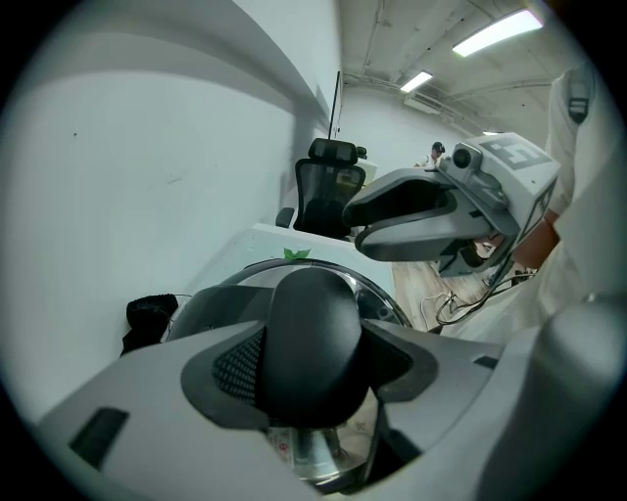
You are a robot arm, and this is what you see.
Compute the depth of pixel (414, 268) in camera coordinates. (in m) 1.722 m
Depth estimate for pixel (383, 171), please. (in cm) 403.0 cm
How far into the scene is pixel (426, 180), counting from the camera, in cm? 10.7 cm
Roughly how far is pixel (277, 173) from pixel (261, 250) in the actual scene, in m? 0.711 m
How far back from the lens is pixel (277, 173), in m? 0.982 m
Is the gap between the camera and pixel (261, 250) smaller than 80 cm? Yep
